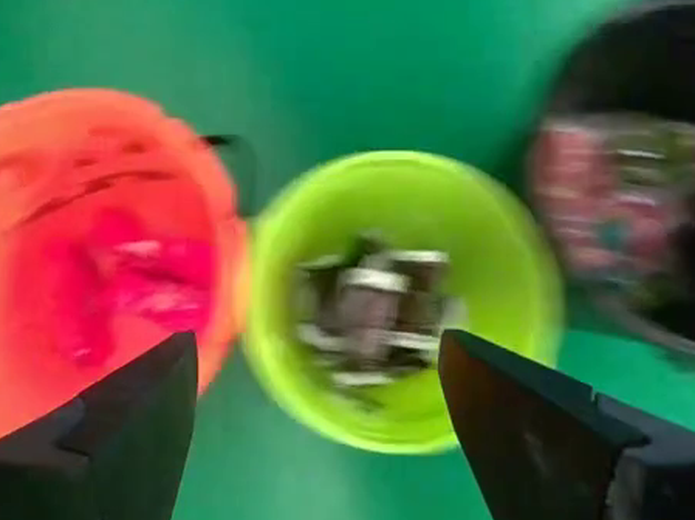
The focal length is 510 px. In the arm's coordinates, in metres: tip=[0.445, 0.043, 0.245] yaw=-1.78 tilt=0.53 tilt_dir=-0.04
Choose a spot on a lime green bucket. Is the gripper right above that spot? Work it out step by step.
Lime green bucket: at (403, 297)
Where the gripper would land: (327, 349)
Offset right in the image ≈ 0.048 m
Offset up in the image ≈ 0.033 m
Image right, in the arm's axes = (cos(yaw), sin(yaw)) = (cos(-1.78), sin(-1.78)) = (-0.208, -0.978)
Image up, in the arm's axes = (-sin(yaw), cos(yaw)) = (0.978, -0.208)
Move = offset right × image right + offset up × image up = 0.048 × (-0.208, -0.978) + 0.033 × (0.978, -0.208) = (0.022, -0.054) m
Goal = tip + move = (0.445, 0.043) + (0.022, -0.054) = (0.467, -0.011) m
Length of the move = √(0.022² + (-0.054)²) = 0.058 m
Lined up (within 0.02 m)? 0.058 ≥ 0.02, so no
